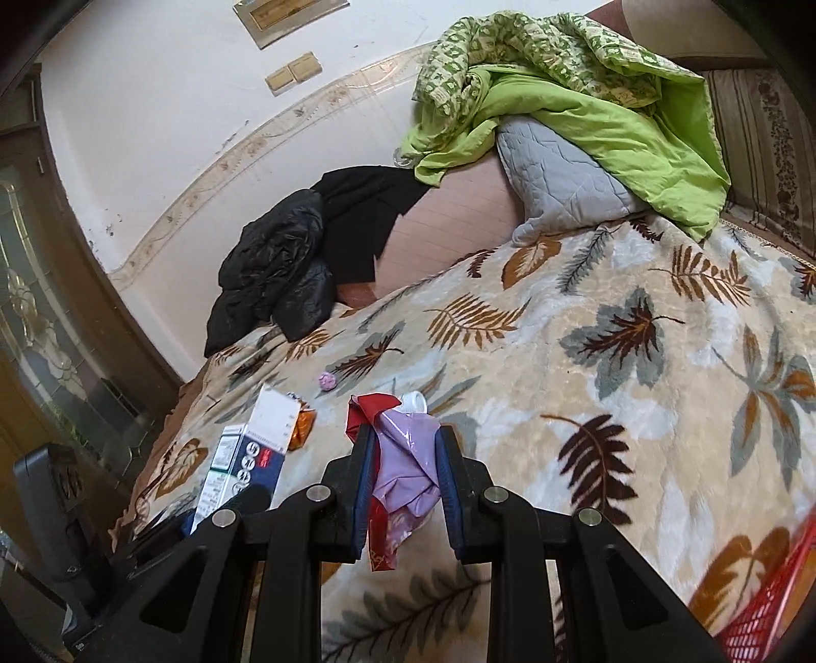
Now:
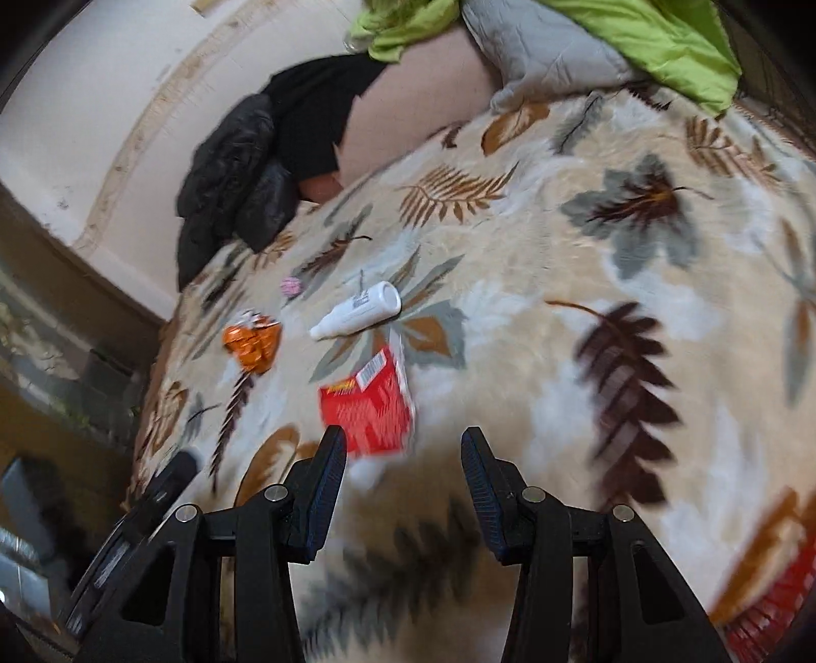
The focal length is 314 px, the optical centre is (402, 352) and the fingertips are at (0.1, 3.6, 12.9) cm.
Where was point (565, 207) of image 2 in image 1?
[563, 341]
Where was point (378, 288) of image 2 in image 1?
[411, 396]
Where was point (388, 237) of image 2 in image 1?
[418, 353]
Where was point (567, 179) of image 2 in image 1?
[568, 317]
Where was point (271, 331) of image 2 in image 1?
[307, 415]
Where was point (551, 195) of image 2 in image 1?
[553, 331]
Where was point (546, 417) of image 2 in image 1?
[535, 498]
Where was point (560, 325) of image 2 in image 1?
[550, 433]
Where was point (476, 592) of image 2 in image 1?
[476, 623]
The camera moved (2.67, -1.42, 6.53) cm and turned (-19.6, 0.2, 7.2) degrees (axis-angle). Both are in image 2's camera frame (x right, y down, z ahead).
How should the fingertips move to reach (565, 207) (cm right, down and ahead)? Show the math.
In image 1: (563, 341)
Lens distortion: too large to triangulate
Estimated depth ≈ 21.1 cm
Right of the camera ≈ 13.4 cm
Down from the camera ≈ -11.9 cm
Offset = (right, down, depth) - fingertips = (13.4, -11.9, 21.1) - (0.1, 3.6, 12.9) = (13.3, -15.5, 8.2) cm
Between the fingers? no
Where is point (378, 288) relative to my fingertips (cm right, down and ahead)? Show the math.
In image 1: (411, 396)
Lens distortion: small
Without the rotation = (411, 396) rotated by (19.6, -0.2, -7.2) degrees = (409, 286)
Shift in x = 409 - 378 = 31 px
Pixels from centre = 409 - 402 = 7 px
Depth = (focal length · move right - pixels from centre · move ahead) / shift = (314 · 2.67 - 7 · 6.53) / 31 = (838.38 - 45.71) / 31 = 792.67 / 31 = 25.6 cm
Right of the camera = (x - centre x) · depth / focal length = (378 - 402) · 25.6 / 314 = -2.0 cm
Down from the camera = (y - centre y) · depth / focal length = (288 - 352) · 25.6 / 314 = -5.2 cm
Offset = (right, down, depth) - fingertips = (-2.0, -5.2, 25.6) - (0.1, 3.6, 12.9) = (-2.1, -8.8, 12.7) cm
Between the fingers? no
